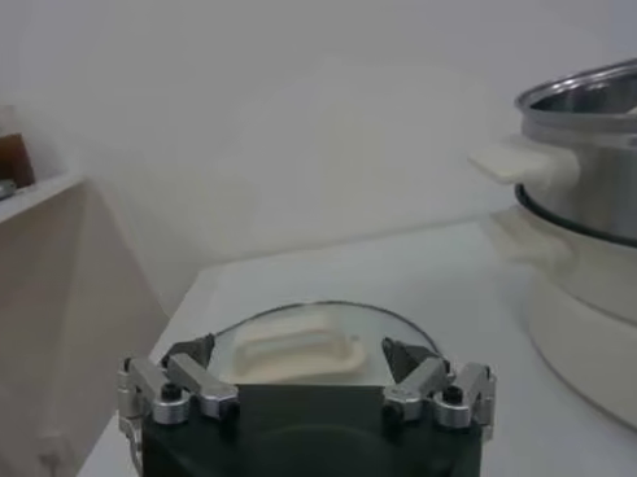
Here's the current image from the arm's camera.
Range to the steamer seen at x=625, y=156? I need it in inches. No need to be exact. 10 in
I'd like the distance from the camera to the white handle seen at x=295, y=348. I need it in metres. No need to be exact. 0.38 m
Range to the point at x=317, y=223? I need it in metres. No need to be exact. 0.70 m
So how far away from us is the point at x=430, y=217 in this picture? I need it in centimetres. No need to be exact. 69 cm
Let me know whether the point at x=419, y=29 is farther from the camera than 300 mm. Yes
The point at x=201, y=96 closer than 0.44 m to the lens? No
